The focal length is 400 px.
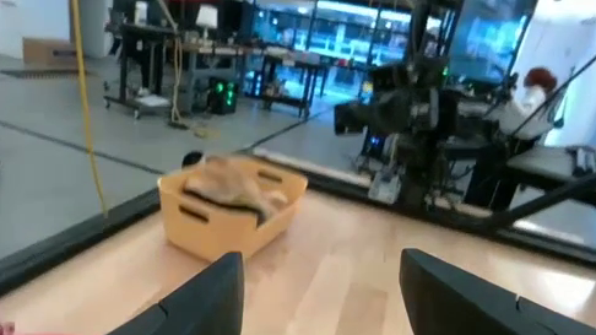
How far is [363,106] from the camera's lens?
1.940ft

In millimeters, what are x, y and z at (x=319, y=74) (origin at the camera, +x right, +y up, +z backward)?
(254, 1129, -4942)

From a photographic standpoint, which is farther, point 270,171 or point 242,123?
point 242,123

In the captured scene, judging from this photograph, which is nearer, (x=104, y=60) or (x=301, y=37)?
(x=301, y=37)

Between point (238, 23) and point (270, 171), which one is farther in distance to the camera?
point (238, 23)

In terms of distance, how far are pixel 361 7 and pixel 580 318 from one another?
15.204 ft

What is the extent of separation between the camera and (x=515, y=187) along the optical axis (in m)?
1.124

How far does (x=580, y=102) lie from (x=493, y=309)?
5434 mm

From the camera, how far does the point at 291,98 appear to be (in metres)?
5.125

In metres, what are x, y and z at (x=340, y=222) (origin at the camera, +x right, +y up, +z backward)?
(0.070, -0.093, -0.667)

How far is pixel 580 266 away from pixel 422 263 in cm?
75.1

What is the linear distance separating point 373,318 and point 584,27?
4823mm

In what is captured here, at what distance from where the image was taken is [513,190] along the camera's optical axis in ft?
3.716

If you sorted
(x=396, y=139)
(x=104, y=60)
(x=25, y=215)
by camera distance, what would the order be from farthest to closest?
(x=104, y=60)
(x=25, y=215)
(x=396, y=139)

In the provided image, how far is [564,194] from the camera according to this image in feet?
2.180

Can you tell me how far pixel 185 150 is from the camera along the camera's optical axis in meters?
3.591

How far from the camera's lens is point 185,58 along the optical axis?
4.704 meters

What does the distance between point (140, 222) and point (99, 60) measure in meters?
5.689

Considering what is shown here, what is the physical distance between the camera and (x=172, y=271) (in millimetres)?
438

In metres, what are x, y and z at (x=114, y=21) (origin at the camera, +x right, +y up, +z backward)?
(-1.885, 1.493, -4.079)

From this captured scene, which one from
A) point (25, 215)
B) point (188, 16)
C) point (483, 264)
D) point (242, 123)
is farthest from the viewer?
point (242, 123)

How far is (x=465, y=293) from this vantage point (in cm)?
7.6

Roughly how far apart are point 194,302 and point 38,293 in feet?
1.242
